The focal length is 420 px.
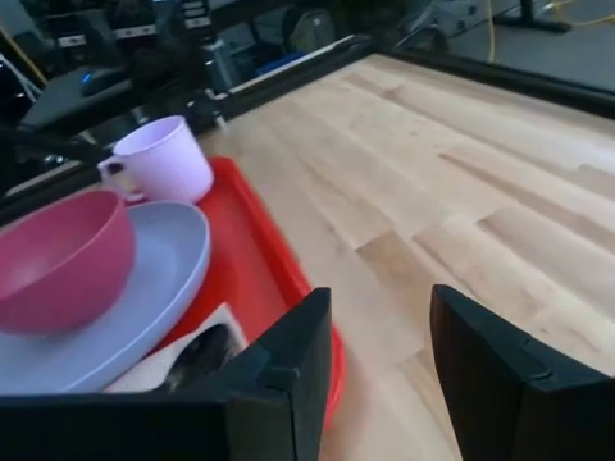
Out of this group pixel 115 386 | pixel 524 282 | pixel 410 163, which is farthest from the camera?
pixel 410 163

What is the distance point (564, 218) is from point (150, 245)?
1.315 ft

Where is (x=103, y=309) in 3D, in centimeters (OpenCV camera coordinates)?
(-17.5, 6.8, 36.8)

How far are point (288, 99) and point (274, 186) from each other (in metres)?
0.289

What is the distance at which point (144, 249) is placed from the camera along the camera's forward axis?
0.462 m

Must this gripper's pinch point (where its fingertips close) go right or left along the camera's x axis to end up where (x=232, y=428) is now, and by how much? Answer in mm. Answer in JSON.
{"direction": "left", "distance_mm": 26}

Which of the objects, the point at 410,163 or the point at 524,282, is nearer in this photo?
the point at 524,282

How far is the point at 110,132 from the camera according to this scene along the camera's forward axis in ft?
3.350

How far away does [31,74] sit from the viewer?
299.2 cm

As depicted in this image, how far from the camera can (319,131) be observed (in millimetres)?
575

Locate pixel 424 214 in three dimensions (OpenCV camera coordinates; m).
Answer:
(0.105, -0.014, 0.361)

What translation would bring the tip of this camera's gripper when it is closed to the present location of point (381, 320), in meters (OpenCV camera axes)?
(0.033, 0.045, 0.181)

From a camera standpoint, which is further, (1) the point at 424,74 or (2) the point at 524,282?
(1) the point at 424,74

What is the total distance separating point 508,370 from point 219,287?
33.6 centimetres

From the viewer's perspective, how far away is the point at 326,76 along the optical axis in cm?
75.9

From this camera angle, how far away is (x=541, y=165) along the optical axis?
0.356m

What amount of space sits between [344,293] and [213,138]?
18.10 inches

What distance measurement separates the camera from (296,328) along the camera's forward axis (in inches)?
3.11

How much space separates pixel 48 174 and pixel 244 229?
0.543 metres

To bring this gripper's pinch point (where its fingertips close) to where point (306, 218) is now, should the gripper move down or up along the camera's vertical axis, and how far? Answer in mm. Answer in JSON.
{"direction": "up", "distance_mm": 31}

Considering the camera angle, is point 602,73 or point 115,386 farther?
point 602,73

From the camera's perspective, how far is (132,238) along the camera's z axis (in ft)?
1.270

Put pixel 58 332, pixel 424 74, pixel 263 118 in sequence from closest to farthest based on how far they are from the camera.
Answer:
pixel 58 332, pixel 424 74, pixel 263 118

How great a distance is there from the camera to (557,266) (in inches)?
10.61

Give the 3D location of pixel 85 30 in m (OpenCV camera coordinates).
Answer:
(-0.260, -0.235, 0.502)

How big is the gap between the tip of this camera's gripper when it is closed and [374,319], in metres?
0.190
